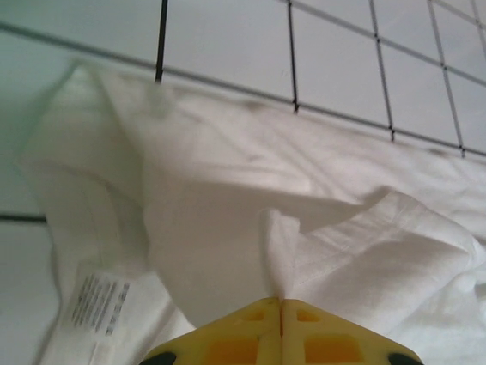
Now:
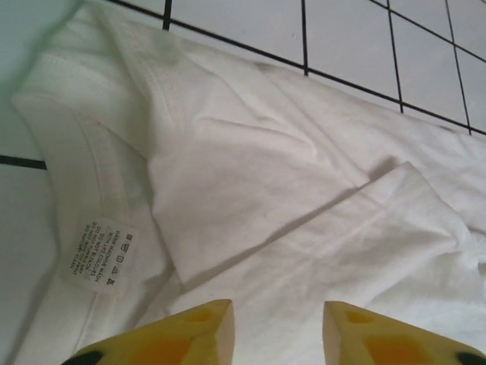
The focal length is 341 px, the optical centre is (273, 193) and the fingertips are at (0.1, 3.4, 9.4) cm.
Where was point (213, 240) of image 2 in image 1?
[209, 275]
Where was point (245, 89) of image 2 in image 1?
[234, 131]
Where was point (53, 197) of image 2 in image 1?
[54, 251]
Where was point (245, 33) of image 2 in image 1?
[235, 75]
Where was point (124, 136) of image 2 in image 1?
[120, 188]
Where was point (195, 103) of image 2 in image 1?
[186, 150]
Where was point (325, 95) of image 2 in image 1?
[314, 130]
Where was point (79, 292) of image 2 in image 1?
[80, 343]
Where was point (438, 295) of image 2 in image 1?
[433, 324]
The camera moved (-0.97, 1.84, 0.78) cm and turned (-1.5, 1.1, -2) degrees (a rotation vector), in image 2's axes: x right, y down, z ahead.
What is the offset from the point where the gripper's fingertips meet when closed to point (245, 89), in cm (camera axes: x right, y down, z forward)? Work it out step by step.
In image 1: (234, 131)
Lens distortion: small
With the camera's turn undone = (234, 131) rotated by (1.5, -1.1, 2) degrees = (229, 120)
Parallax in y = 120 − 89 = 31 px
Pixels from centre = 120 − 193 = -73 px
Depth = (focal length × move down − pixels from centre × move ahead) ÷ parallax = (341 × 1.84 − (-73) × 0.78) ÷ 31 = (627.44 − (-56.94)) ÷ 31 = 684.38 ÷ 31 = 22.1 cm
Right of the camera = (x − centre x) × depth ÷ focal length = (245 − 273) × 22.1 ÷ 341 = -1.8 cm
Down from the camera = (y − centre y) × depth ÷ focal length = (89 − 193) × 22.1 ÷ 341 = -6.7 cm
From the fingertips = (right, down, depth) − fingertips = (-1.8, -6.7, 22.1) − (0.1, 3.4, 9.4) = (-1.9, -10.1, 12.7) cm
If I closed now, would that point be between the fingertips? no
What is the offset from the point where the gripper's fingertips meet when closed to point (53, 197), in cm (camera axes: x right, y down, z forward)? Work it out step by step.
In image 1: (54, 251)
Lens distortion: small
With the camera's turn undone = (54, 251) rotated by (1.5, -1.1, 2) degrees = (44, 235)
Parallax in y = 235 − 197 = 38 px
Pixels from centre = 235 − 193 = 42 px
Depth = (focal length × move down − pixels from centre × move ahead) ÷ parallax = (341 × 1.84 − 42 × 0.78) ÷ 38 = (627.44 − 32.76) ÷ 38 = 594.68 ÷ 38 = 15.6 cm
Right of the camera = (x − centre x) × depth ÷ focal length = (53 − 273) × 15.6 ÷ 341 = -10.1 cm
Down from the camera = (y − centre y) × depth ÷ focal length = (197 − 193) × 15.6 ÷ 341 = 0.2 cm
From the fingertips = (right, down, depth) − fingertips = (-10.1, 0.2, 15.6) − (0.1, 3.4, 9.4) = (-10.2, -3.2, 6.2) cm
If I closed now, would that point be between the fingertips? no
